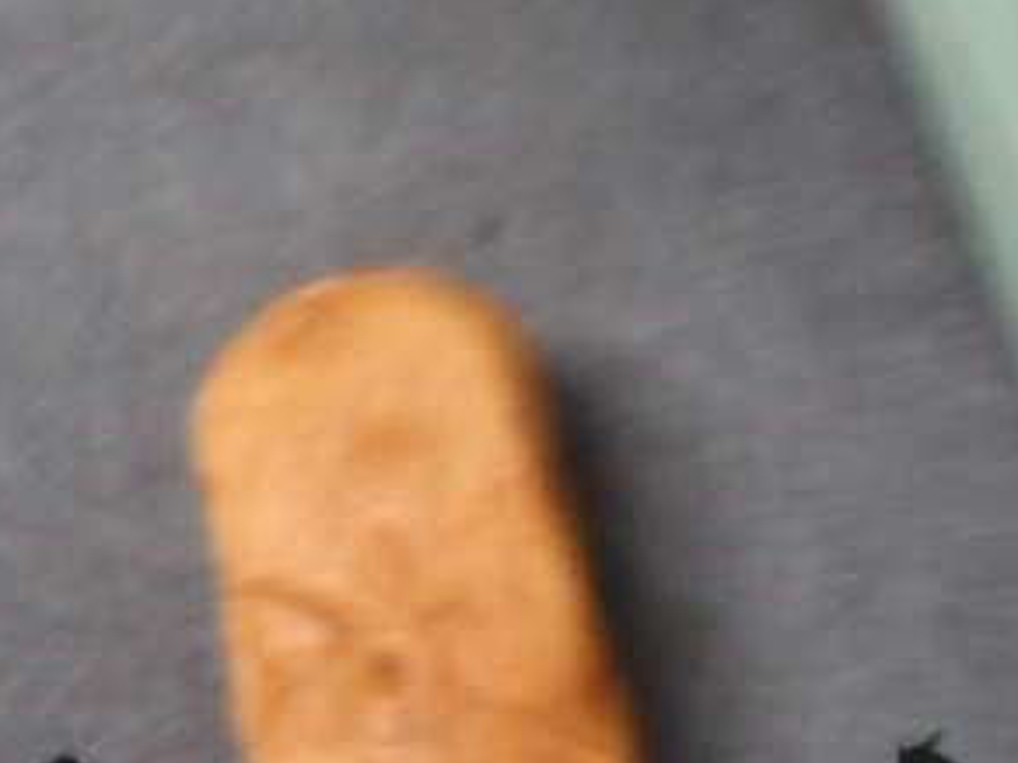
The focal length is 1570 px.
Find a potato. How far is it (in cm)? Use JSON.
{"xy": [414, 610], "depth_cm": 19.2}
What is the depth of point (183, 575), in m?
0.235
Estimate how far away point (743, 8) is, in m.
0.261
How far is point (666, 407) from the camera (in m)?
0.245
